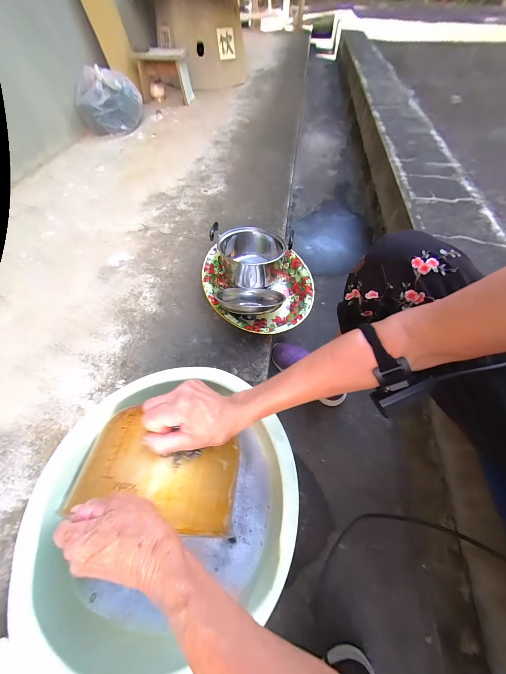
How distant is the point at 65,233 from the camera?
2.789 ft

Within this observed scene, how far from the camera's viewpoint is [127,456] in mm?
281

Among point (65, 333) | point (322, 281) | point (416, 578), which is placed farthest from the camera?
point (322, 281)

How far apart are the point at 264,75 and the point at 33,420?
242.9cm

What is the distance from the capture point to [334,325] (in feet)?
2.784

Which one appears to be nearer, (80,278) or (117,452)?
(117,452)

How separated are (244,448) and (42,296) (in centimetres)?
74.7

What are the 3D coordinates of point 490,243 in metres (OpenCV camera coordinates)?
(0.673, -0.266, 0.665)

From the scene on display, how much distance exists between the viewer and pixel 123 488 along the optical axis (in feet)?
0.851

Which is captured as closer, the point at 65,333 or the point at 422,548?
the point at 422,548

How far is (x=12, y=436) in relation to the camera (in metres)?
0.501

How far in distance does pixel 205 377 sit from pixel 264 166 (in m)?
1.026

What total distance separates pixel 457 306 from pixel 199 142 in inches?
60.15

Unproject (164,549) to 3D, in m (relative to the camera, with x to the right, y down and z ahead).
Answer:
(-0.076, 0.183, 0.202)

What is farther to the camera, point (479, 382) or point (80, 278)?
point (80, 278)

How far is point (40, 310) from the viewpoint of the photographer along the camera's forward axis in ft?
2.203

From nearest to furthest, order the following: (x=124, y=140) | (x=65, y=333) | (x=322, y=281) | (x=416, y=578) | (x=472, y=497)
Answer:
1. (x=472, y=497)
2. (x=416, y=578)
3. (x=65, y=333)
4. (x=322, y=281)
5. (x=124, y=140)

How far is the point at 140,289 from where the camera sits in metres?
0.719

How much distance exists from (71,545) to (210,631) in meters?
0.141

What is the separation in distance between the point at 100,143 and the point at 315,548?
1.880 metres

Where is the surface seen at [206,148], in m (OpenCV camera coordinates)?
(-0.246, -0.994, 1.234)

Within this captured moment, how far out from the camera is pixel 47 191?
3.180 feet

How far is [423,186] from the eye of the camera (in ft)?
2.700
